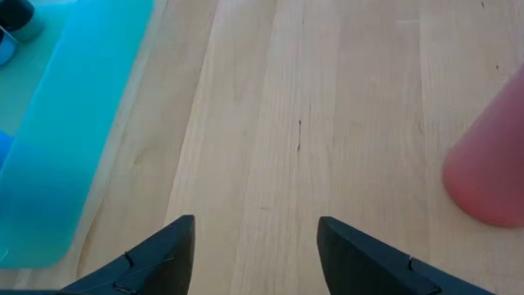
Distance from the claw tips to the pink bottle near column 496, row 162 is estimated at 3.8 in.
